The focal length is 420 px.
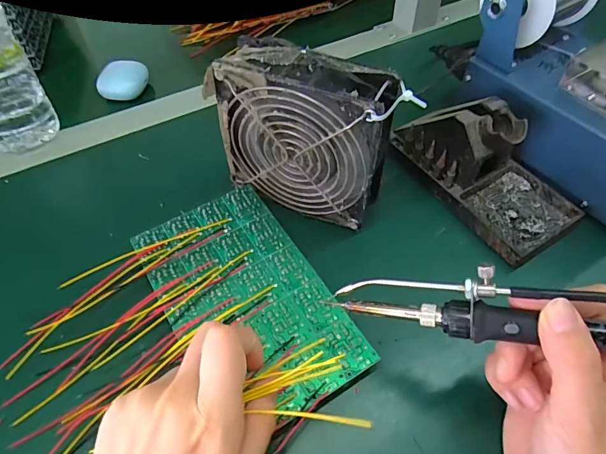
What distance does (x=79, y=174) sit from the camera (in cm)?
39.4

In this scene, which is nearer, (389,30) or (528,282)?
(528,282)

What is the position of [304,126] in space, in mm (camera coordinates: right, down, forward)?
(1, -66, 278)

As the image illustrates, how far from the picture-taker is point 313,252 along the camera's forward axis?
1.092 feet

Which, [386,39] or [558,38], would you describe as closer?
[558,38]

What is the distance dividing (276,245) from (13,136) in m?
0.285

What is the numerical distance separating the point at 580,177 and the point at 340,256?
0.658ft

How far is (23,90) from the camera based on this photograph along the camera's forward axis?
1.287 ft

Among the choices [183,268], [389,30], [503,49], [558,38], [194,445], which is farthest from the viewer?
[389,30]

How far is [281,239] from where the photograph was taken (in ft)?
1.044

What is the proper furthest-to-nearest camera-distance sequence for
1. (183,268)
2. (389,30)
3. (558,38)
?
1. (389,30)
2. (558,38)
3. (183,268)

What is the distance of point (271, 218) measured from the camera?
33.0 centimetres

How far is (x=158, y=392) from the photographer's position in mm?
198

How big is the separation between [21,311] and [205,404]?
0.237 metres

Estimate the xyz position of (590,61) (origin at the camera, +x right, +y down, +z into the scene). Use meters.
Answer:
(0.219, -0.126, 0.321)

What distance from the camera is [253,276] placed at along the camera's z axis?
30.0 cm

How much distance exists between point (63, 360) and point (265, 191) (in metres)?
0.184

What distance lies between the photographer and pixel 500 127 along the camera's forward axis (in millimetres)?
327

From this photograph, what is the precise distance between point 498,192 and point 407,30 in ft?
0.894

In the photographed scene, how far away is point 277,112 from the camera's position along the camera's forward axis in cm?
28.1

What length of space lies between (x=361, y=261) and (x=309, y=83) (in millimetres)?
145

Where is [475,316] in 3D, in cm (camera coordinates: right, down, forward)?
(8.6, 4.5, 21.0)

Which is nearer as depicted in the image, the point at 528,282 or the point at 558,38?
the point at 528,282
